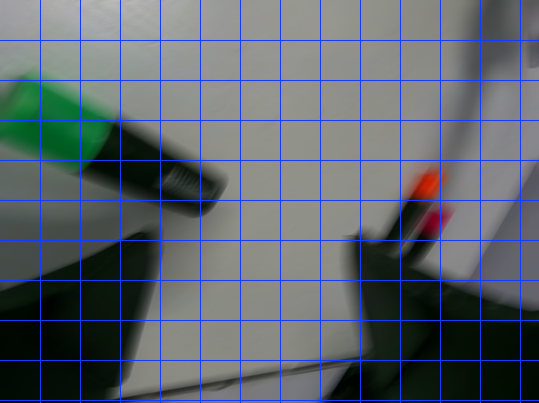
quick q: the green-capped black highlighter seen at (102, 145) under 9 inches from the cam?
yes
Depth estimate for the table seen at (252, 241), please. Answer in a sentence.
The depth is 9.9 inches.
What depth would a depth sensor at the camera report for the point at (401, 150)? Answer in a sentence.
The point at (401, 150) sits about 13.1 inches away.
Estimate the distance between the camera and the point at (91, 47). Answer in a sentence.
I'd estimate 5.5 inches.
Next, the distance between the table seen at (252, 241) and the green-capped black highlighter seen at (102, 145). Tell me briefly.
Straight line: 5.2 inches.
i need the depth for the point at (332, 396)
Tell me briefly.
Roughly 18.4 inches from the viewpoint.
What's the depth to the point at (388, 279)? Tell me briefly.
Somewhere near 4.0 inches.
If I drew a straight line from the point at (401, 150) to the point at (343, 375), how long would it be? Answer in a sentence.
That's roughly 12.2 inches.
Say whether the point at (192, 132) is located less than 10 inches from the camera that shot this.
yes
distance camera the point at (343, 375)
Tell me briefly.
About 18.4 inches.
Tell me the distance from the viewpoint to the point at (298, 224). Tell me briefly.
10.9 inches.
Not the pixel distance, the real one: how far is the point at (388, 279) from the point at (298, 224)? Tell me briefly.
~6.9 inches
